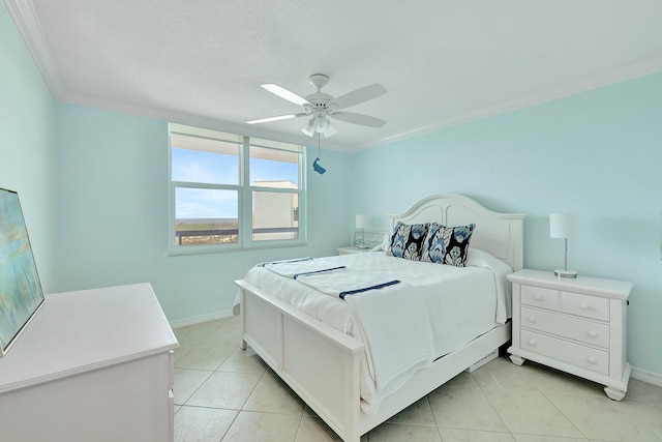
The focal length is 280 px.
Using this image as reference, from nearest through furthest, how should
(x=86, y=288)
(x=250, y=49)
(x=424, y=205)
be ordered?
(x=250, y=49), (x=86, y=288), (x=424, y=205)

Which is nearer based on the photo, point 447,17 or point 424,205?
point 447,17

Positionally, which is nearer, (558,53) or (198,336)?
(558,53)

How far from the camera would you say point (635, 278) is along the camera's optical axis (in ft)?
7.36

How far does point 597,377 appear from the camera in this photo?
6.59ft

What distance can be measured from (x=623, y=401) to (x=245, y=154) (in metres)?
4.25

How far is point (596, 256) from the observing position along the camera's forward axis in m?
2.42

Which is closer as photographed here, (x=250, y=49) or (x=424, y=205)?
(x=250, y=49)

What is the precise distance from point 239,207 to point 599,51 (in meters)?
3.77

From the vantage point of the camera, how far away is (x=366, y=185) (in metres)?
4.65

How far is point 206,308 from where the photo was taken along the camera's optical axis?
3.46 meters

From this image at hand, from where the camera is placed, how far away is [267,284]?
7.83 feet

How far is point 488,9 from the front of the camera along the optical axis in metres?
1.61

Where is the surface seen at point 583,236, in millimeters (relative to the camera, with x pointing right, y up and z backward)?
(2222, -136, -2482)

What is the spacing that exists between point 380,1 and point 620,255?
2671mm

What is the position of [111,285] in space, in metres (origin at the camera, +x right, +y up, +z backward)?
(-2.26, -0.66, -2.91)

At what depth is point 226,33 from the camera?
5.91 ft

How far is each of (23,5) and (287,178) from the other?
9.84 ft

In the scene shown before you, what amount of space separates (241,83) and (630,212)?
11.1 ft

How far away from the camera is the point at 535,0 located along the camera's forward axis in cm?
154

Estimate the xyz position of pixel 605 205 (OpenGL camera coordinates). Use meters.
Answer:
(2.30, 0.13, -2.37)

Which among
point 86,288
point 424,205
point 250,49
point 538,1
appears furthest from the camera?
point 424,205

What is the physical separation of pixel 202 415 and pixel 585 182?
138 inches
